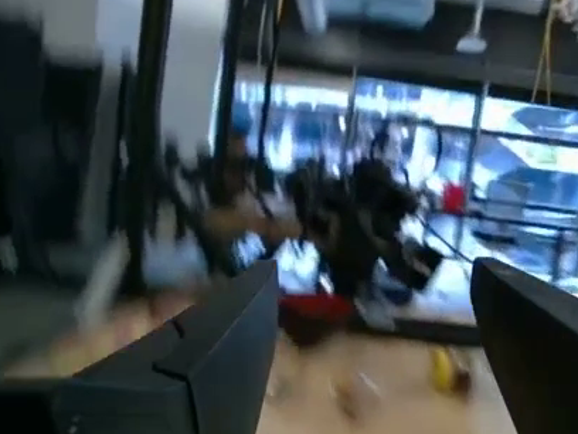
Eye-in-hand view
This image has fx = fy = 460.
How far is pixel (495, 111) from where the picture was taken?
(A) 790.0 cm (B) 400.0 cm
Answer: (B) 400.0 cm
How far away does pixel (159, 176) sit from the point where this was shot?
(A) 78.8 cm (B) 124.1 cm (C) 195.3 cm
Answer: (A) 78.8 cm
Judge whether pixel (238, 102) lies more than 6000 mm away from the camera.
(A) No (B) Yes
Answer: (A) No
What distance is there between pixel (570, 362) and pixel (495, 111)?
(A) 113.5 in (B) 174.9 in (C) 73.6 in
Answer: (B) 174.9 in
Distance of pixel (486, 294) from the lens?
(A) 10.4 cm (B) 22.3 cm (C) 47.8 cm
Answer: (A) 10.4 cm
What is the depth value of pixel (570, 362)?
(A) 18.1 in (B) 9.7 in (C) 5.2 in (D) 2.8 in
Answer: (D) 2.8 in
